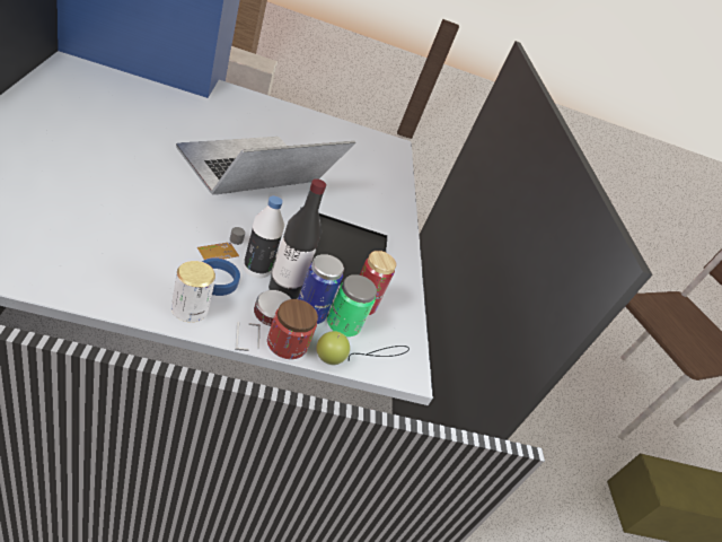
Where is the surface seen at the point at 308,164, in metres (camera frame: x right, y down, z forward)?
(-0.144, -0.292, 1.542)

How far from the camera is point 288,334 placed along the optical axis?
1105mm

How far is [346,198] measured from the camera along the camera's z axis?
1683 mm

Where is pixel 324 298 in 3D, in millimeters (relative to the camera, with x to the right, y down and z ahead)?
(-78, 59, 1195)

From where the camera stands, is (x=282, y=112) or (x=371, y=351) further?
(x=282, y=112)

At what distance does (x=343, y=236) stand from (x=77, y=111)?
2.702 feet

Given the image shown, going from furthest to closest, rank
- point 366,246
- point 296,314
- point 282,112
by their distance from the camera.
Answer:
point 282,112
point 366,246
point 296,314

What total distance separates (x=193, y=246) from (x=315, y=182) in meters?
0.378

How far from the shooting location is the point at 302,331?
1.106m

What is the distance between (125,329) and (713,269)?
93.86 inches

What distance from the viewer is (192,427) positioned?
0.742 metres

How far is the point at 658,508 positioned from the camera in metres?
1.923

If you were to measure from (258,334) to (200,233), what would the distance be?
337 millimetres

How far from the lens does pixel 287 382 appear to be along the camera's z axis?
2056 mm

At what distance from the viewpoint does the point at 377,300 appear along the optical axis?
1.300m

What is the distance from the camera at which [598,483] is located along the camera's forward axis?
7.131 ft

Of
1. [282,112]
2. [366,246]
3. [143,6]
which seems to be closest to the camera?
[366,246]

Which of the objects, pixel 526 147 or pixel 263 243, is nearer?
pixel 263 243

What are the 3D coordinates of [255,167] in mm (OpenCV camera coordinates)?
(-267, -261, 1424)

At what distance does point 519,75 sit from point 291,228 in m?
1.015

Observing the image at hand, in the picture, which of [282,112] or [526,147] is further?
[282,112]

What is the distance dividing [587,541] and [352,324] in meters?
1.373

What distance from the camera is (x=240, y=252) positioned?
1354 millimetres
